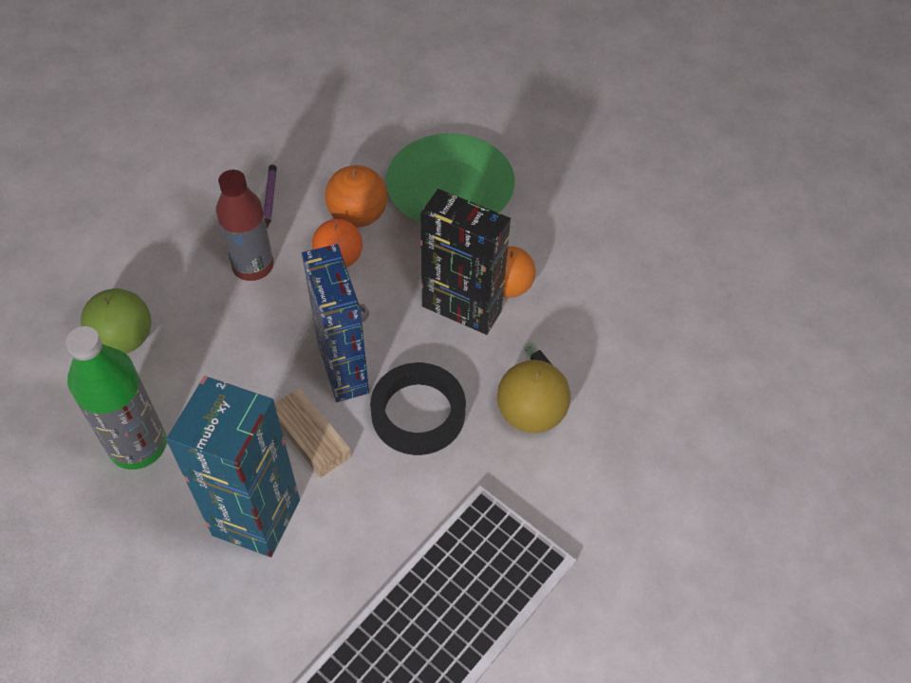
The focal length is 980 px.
Input: Compared with the bottle near 114,400, is point 559,215 closer to the camera?
A) No B) Yes
Output: A
Input: Compared with point 509,183, is the box near 463,260 closer to the camera?
A) Yes B) No
Output: A
Input: What's the distance from my viewpoint to the block near 311,433?
A) 292 millimetres B) 1080 millimetres C) 2077 millimetres D) 562 millimetres
Output: B
Input: How far apart are point 559,215 and the block near 311,433 in real space, point to point?
A) 449 millimetres B) 4543 millimetres C) 2100 millimetres D) 970 millimetres
Output: A
Input: How far is point 248,246 from me, looking through this camera?
A) 437 millimetres B) 714 millimetres C) 1167 millimetres
Output: C
Input: How far does the camera sit from point 298,441?
A) 2128 millimetres B) 542 millimetres C) 1074 millimetres
Output: C
Input: How far are point 248,246 and the box near 463,260 from each other?
A) 268 millimetres B) 135 millimetres
Output: A
